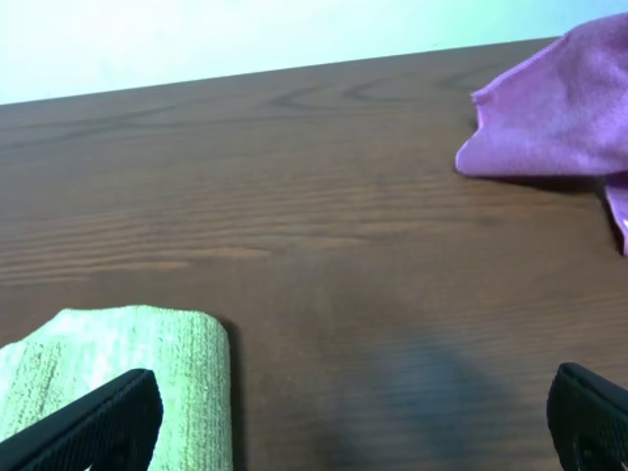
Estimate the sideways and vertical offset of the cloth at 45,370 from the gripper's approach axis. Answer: 6.4 inches left, 3.7 inches down
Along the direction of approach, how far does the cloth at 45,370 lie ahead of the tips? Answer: 4.0 inches
